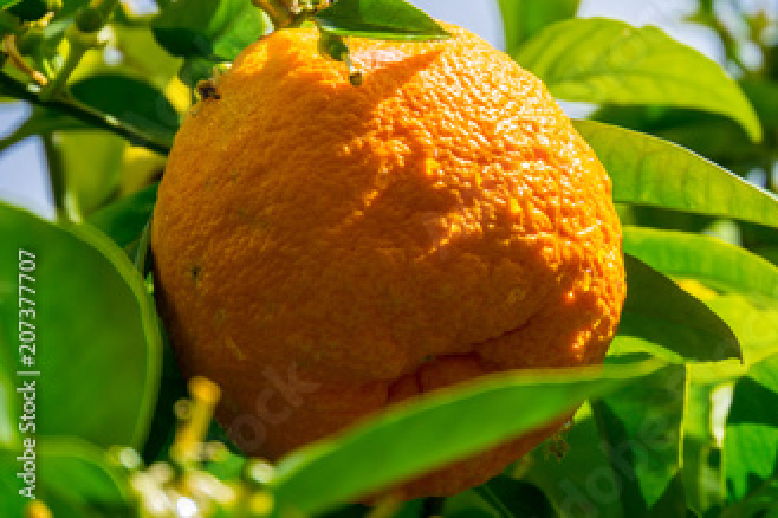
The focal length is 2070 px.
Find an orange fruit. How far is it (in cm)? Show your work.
Location: (379, 240)
Edge pixels: (157, 259), (616, 216)
Apparent size = √((616 − 157)² + (259 − 216)²) = 461 px
Actual size ≈ 8.0 cm
Distance from the camera = focal length × actual size / apparent size = 2070 × 8.0 / 461 = 35.9 cm
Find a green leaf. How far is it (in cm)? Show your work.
Location: (438, 434)
Edge pixels: (277, 490), (651, 363)
Apparent size = √((651 − 277)² + (490 − 363)²) = 395 px
Actual size ≈ 5.6 cm
Distance from the camera = focal length × actual size / apparent size = 2070 × 5.6 / 395 = 29.3 cm
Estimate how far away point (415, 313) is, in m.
0.354
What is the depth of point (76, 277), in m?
0.339
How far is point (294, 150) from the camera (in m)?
0.357
